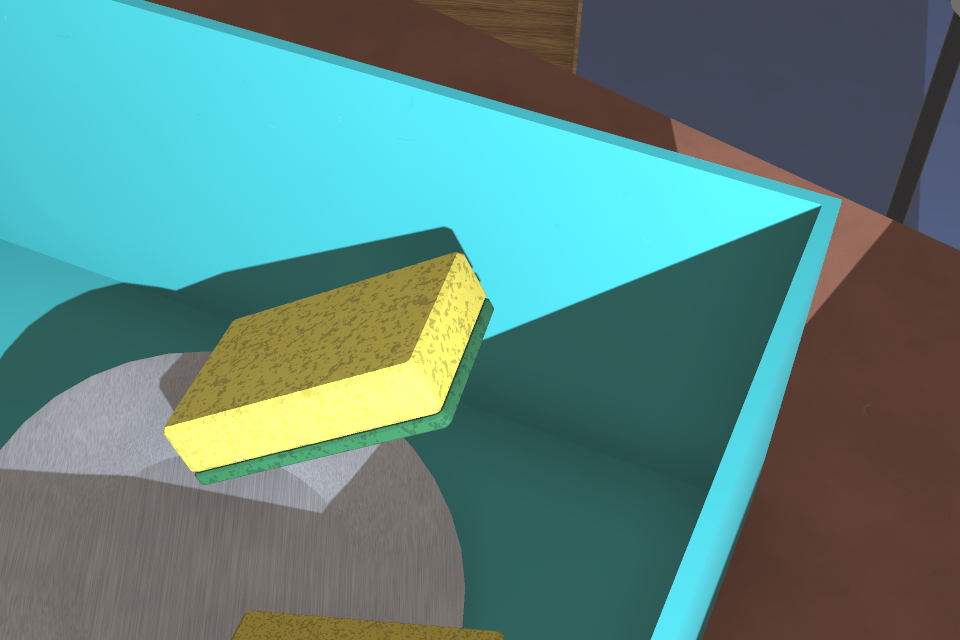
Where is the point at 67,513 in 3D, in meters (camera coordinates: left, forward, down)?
(0.155, 0.483, 0.073)

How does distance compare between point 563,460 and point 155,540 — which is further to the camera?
point 563,460

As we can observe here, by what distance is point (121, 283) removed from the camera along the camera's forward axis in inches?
24.79

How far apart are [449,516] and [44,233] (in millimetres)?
259

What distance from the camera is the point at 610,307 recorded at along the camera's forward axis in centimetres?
50.1

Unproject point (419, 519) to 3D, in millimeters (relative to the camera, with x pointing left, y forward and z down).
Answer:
(25, 521, 81)

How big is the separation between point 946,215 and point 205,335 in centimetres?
162.6

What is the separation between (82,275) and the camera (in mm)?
633

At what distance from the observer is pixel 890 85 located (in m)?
2.22

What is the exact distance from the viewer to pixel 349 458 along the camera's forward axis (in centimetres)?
53.0

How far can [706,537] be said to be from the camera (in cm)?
33.4

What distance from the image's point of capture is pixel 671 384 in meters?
0.52

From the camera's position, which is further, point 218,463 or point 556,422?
point 556,422

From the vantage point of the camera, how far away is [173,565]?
0.49 metres

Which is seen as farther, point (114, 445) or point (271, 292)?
point (271, 292)

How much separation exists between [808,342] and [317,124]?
265 mm

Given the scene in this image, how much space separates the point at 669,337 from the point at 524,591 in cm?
11.7
